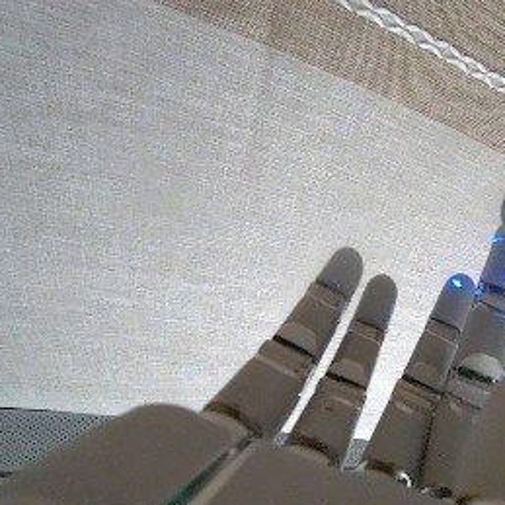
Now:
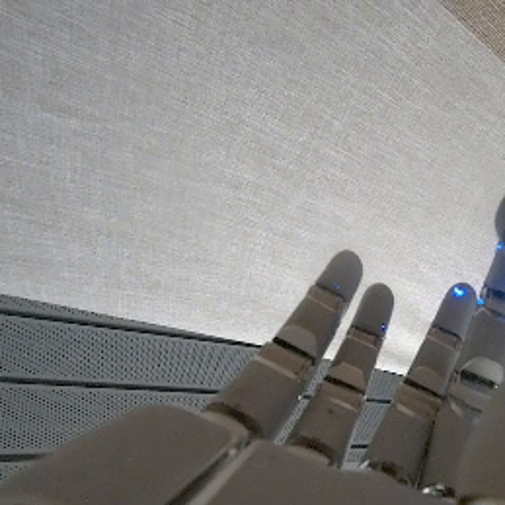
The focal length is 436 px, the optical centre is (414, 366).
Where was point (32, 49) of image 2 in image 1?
[176, 238]
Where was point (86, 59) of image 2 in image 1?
[214, 239]
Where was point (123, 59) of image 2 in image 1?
[241, 234]
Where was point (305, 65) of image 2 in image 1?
[381, 215]
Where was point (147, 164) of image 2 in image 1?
[254, 306]
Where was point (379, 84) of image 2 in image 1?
[443, 220]
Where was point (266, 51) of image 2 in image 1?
[350, 211]
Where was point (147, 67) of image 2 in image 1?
[258, 237]
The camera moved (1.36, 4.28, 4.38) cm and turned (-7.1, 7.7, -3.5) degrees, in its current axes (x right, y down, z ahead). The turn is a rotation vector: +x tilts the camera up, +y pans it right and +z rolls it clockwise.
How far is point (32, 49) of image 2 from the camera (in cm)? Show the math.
Match in image 1: (176, 238)
Lens distortion: small, but non-square pixels can throw off triangulation
Depth ≈ 34.2 cm
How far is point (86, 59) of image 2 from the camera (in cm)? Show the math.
Match in image 1: (214, 239)
Lens distortion: small, but non-square pixels can throw off triangulation
Depth ≈ 35.5 cm
